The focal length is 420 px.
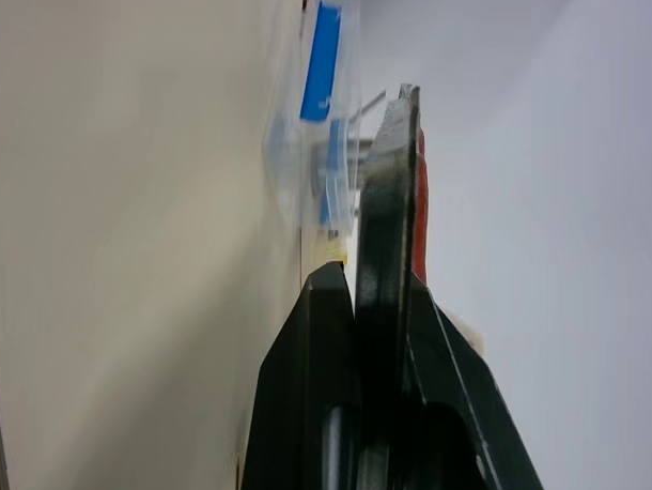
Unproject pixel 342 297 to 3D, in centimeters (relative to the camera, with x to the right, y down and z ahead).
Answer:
(0.3, 0.9, 7.6)

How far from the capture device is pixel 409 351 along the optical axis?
0.209 feet

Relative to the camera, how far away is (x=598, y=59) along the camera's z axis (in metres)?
0.787

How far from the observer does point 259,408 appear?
62 millimetres

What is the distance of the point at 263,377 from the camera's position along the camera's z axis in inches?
2.63

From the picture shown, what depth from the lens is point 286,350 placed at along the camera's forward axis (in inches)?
2.67

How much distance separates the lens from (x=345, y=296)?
0.076 metres

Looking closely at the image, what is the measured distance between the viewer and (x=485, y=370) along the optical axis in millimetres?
66

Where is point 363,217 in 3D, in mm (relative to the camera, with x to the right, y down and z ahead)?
(6, -4, 64)

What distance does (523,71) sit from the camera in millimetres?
797

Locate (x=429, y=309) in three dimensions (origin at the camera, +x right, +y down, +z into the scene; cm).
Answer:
(1.8, 1.1, 7.3)

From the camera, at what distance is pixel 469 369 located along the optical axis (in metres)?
0.064
